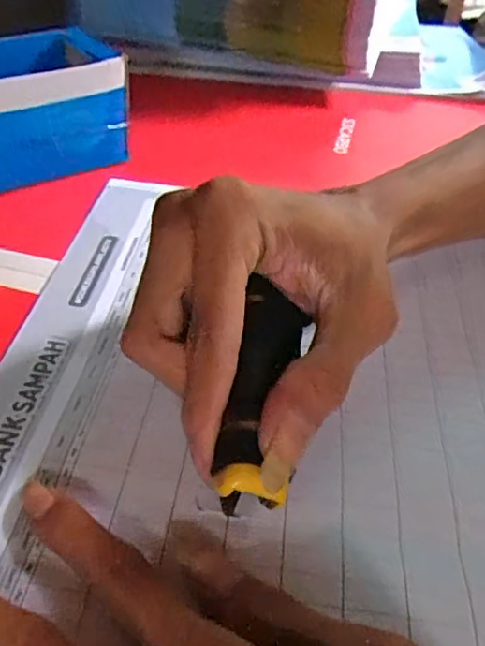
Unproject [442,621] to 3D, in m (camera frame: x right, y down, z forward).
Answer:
(0.061, 0.091, 0.171)

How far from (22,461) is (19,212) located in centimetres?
20.6

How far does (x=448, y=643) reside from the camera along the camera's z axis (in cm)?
16.6

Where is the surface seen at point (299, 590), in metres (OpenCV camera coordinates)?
(0.018, 0.084, 0.174)

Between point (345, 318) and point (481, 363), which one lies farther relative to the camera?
point (481, 363)

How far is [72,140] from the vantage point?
1.165ft

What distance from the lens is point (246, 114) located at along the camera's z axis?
1.591ft

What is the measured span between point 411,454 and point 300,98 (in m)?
0.372

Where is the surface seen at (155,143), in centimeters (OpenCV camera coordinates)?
(-7.2, -14.5, 47.3)

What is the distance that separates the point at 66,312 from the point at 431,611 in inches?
7.58

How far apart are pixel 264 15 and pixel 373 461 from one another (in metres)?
0.411

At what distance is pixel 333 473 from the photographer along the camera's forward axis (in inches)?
8.22

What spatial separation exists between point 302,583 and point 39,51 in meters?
0.348

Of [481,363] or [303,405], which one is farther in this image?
[481,363]

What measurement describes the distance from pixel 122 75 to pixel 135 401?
0.728 feet

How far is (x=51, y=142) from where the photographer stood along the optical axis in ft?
1.136

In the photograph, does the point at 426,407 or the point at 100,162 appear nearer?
the point at 426,407

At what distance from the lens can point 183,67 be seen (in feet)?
1.716

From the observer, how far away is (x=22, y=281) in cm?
28.4

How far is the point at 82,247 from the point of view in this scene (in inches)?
11.97

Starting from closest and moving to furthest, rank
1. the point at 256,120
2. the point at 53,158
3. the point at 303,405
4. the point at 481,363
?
the point at 303,405
the point at 481,363
the point at 53,158
the point at 256,120

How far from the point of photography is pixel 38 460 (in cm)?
20.0

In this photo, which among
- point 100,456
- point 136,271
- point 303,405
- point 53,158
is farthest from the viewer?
point 53,158
